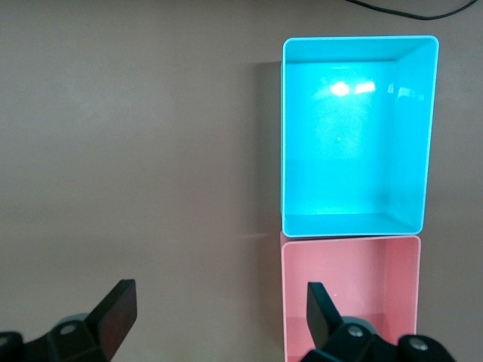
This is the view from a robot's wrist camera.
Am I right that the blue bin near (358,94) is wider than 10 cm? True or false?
true
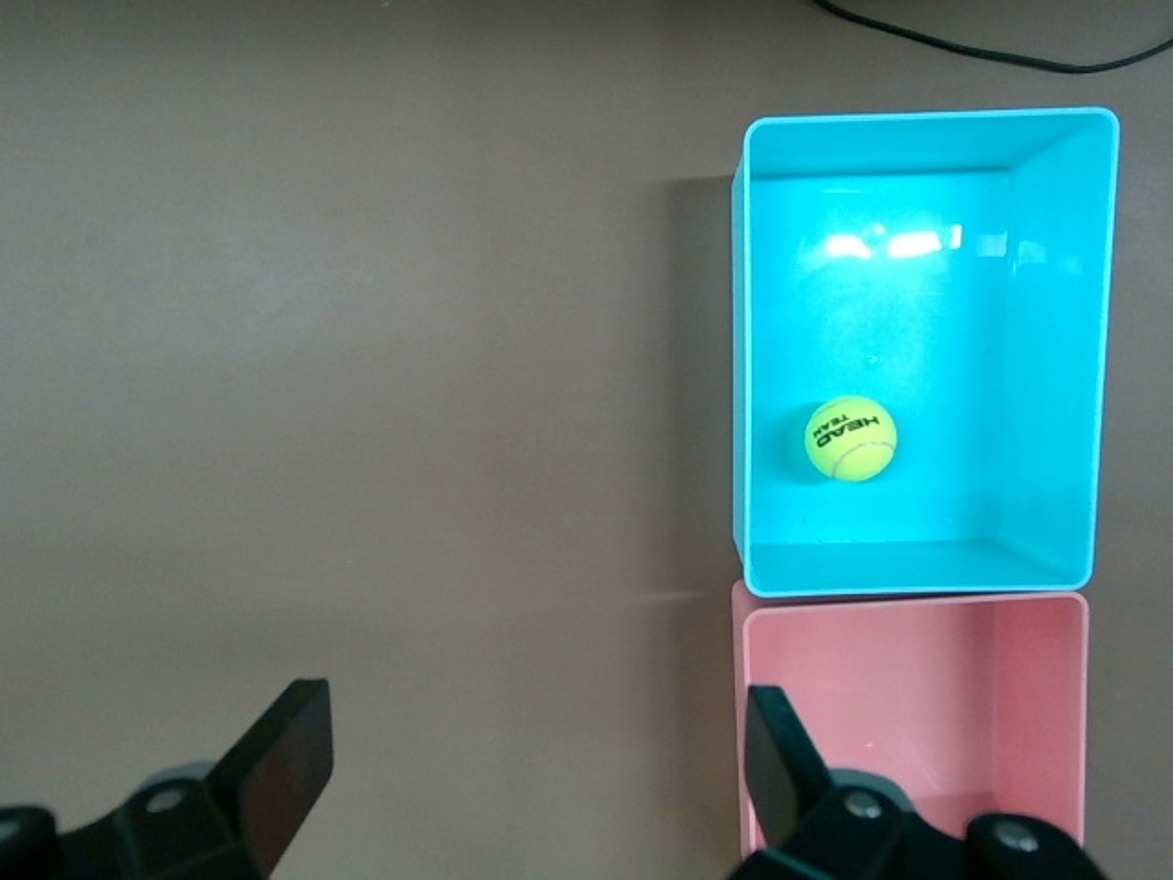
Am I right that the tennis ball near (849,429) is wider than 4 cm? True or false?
true
